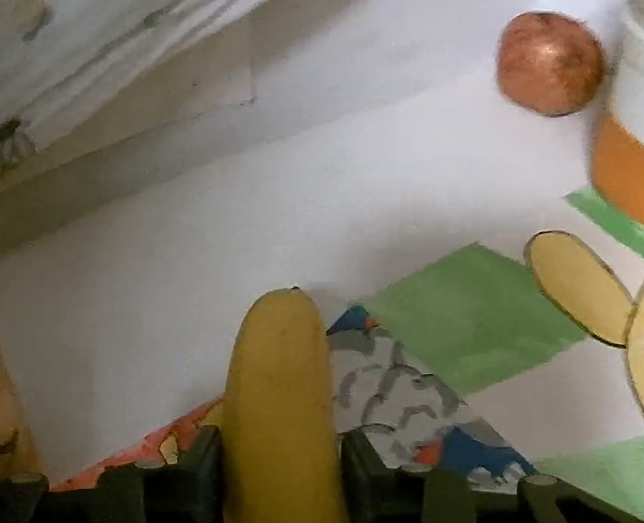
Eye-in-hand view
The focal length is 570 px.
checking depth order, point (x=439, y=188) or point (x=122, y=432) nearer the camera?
point (x=122, y=432)
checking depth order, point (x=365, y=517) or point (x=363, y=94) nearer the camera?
point (x=365, y=517)
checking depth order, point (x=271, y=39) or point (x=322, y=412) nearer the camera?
point (x=322, y=412)
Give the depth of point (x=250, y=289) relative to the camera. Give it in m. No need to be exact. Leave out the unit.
0.23
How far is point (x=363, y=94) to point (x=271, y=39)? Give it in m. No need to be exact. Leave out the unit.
0.07
